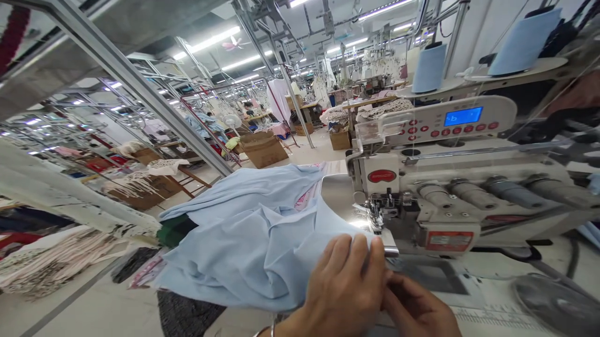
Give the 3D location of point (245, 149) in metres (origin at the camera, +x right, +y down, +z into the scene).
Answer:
(-0.840, -0.332, 2.014)

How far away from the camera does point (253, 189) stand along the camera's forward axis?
0.466 m

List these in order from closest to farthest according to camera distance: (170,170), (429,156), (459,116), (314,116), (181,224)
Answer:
(429,156) < (459,116) < (181,224) < (170,170) < (314,116)

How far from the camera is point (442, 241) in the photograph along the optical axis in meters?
0.213

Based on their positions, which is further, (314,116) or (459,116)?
(314,116)

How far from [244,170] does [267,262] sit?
0.473m

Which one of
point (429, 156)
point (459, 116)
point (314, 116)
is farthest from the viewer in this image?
point (314, 116)

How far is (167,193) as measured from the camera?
2166mm

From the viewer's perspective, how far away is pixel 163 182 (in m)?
2.001

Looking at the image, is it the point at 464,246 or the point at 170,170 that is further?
the point at 170,170

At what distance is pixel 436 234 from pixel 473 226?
0.146ft

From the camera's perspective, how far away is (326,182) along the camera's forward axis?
0.349m

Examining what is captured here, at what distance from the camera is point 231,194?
46.7 centimetres

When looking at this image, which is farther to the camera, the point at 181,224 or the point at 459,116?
the point at 181,224

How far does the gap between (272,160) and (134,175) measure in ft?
6.057

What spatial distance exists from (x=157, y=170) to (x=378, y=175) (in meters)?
2.013

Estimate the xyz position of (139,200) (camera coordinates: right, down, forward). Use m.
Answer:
(-2.335, 0.609, 2.048)

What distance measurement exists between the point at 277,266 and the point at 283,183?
0.277 meters

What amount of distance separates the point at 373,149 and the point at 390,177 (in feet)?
0.197

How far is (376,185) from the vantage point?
19.6 cm

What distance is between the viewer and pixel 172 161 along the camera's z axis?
5.086 ft

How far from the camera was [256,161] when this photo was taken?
218.4 cm

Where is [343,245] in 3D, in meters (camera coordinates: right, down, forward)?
(0.045, 0.127, 0.182)
